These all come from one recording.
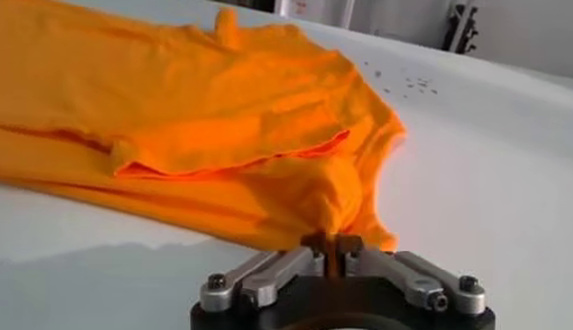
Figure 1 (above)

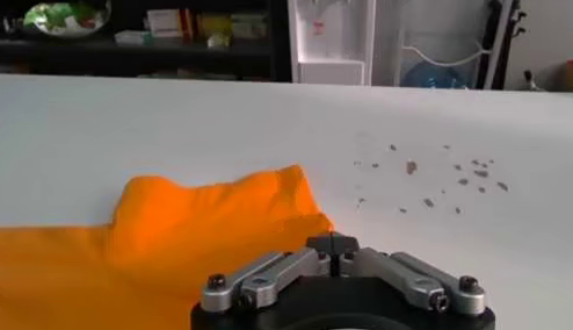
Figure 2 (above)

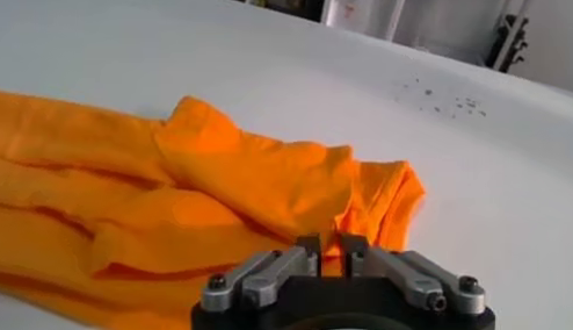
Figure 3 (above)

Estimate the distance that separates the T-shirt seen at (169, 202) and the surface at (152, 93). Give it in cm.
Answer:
Approx. 16.9cm
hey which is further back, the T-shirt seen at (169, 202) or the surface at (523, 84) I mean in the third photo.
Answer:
The surface at (523, 84)
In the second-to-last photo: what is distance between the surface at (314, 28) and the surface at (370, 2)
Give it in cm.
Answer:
Approx. 21.0cm
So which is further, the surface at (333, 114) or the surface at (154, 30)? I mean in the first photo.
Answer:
The surface at (154, 30)
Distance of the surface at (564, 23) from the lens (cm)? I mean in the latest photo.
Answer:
Approx. 157.0cm
